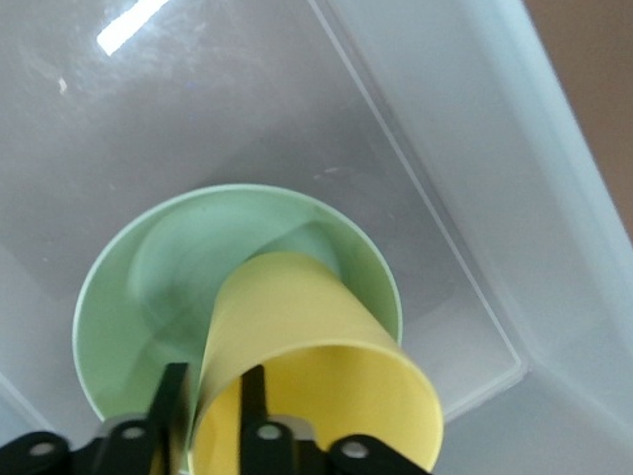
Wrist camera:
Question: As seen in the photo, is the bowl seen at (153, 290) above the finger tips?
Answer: yes

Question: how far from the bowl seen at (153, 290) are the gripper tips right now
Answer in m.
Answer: 0.074 m

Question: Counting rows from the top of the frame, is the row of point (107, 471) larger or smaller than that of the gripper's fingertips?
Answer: larger

